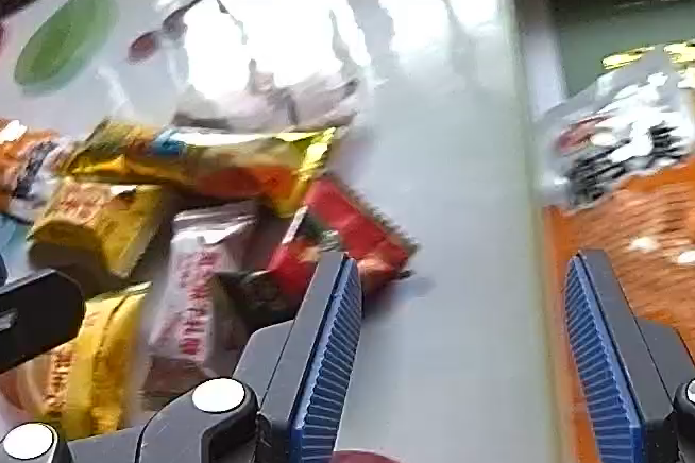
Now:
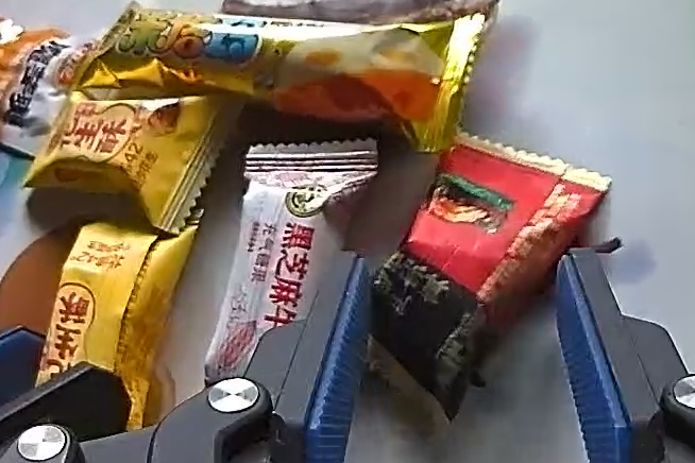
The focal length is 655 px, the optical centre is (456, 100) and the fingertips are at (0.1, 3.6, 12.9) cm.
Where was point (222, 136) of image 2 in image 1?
[162, 213]
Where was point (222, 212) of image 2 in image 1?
[157, 266]
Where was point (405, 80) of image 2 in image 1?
[275, 171]
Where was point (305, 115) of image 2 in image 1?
[212, 195]
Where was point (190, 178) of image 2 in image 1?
[138, 241]
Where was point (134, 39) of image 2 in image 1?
[107, 140]
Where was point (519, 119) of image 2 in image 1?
[355, 196]
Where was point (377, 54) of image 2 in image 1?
[259, 154]
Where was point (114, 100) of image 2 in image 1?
[92, 183]
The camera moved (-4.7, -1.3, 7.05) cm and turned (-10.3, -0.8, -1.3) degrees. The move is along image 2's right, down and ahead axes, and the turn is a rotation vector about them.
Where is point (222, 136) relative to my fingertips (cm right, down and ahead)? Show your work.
In image 1: (162, 213)
Lens distortion: too large to triangulate
Estimated depth ~ 16.1 cm
Right of the camera ~ -6.0 cm
Down from the camera ~ 0.9 cm
From the fingertips = (right, down, depth) - fingertips = (-6.0, 0.9, 16.1) - (0.1, 3.6, 12.9) = (-6.1, -2.7, 3.2) cm
Would closing now pinch that exact spot? no
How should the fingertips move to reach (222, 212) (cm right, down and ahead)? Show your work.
In image 1: (157, 266)
Lens distortion: too large to triangulate
Estimated depth ~ 16.0 cm
Right of the camera ~ -6.1 cm
Down from the camera ~ 2.9 cm
From the fingertips = (right, down, depth) - fingertips = (-6.1, 2.9, 16.0) - (0.1, 3.6, 12.9) = (-6.2, -0.7, 3.1) cm
Would closing now pinch that exact spot? no
